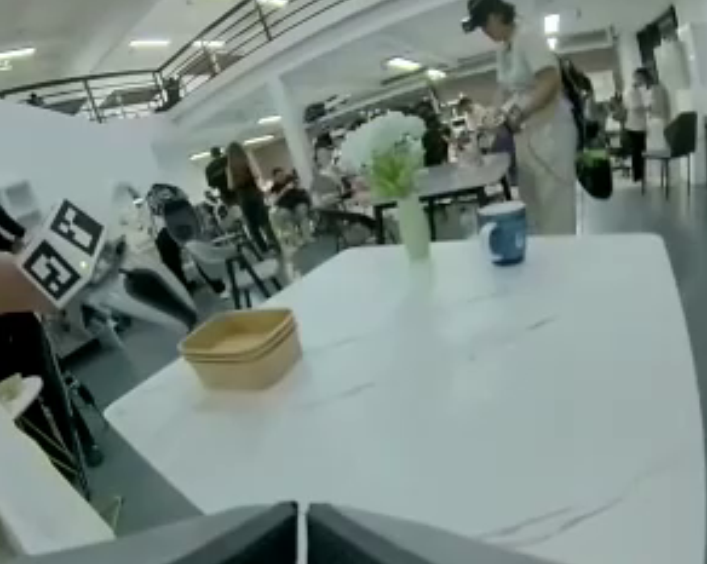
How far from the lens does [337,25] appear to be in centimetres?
380.5

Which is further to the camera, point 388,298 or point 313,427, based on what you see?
point 388,298

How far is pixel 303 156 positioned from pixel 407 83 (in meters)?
1.563

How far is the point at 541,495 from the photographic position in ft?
0.719

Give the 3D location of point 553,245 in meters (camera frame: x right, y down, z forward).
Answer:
(0.359, -0.070, 0.630)

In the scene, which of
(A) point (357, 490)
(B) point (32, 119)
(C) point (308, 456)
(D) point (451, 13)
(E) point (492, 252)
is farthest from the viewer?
(D) point (451, 13)

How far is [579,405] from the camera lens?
286mm

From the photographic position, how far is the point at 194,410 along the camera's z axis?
1.414ft

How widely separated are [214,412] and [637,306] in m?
0.537

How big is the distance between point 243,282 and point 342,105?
3.216 m

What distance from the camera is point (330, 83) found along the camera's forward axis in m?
4.526

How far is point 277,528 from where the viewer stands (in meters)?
0.085

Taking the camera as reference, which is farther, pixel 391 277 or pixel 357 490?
pixel 391 277

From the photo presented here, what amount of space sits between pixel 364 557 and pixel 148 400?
0.539 meters

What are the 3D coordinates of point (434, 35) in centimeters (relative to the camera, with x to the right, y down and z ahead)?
(98.6, -286.8, 389.8)

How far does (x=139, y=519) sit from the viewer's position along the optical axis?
1.127 meters

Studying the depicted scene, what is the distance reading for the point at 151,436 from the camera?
39.3cm

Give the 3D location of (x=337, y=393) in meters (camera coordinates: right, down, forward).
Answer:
(-0.016, 0.125, 0.397)

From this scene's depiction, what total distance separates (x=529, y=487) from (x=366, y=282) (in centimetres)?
51.6

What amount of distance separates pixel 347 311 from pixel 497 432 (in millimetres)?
356

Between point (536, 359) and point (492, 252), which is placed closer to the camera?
point (536, 359)

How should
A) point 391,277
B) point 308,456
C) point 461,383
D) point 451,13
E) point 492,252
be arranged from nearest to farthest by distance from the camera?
1. point 308,456
2. point 461,383
3. point 492,252
4. point 391,277
5. point 451,13

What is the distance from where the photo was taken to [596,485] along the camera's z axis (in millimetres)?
211
